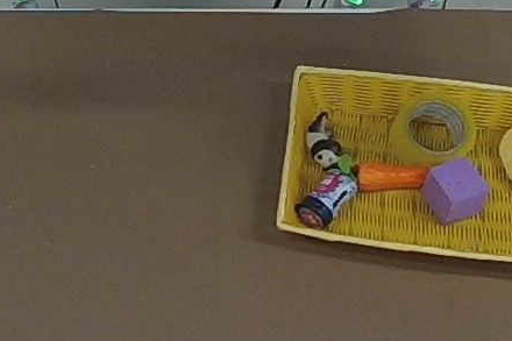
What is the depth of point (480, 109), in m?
1.072
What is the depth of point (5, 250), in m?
0.971
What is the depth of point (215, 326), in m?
0.911
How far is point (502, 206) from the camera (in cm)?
100.7
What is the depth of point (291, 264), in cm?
96.4
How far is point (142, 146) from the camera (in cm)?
107.8
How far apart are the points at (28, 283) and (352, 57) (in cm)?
63.9
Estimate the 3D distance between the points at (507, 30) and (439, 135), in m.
0.285
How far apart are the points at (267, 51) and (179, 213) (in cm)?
34.7
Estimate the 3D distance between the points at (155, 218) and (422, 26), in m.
0.586
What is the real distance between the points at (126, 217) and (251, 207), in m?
0.179
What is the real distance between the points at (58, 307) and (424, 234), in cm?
50.6
